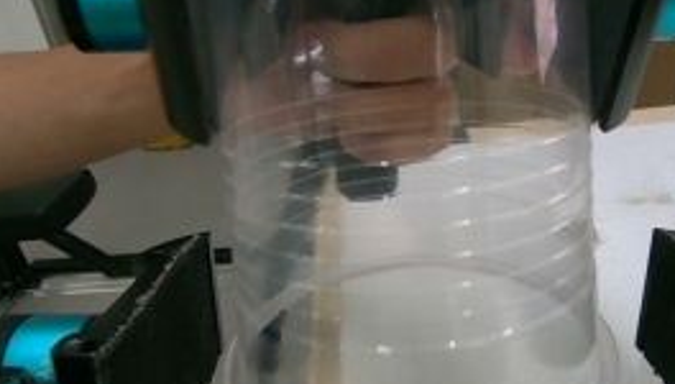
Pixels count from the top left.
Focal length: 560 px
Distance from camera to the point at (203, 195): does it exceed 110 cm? Yes.
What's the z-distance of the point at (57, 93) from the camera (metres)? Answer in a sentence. Along the camera's viewing axis, the point at (57, 93) is 0.32 m out.
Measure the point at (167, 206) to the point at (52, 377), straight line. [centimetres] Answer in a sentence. distance from the point at (167, 206) to the point at (52, 377) is roughly 190 cm
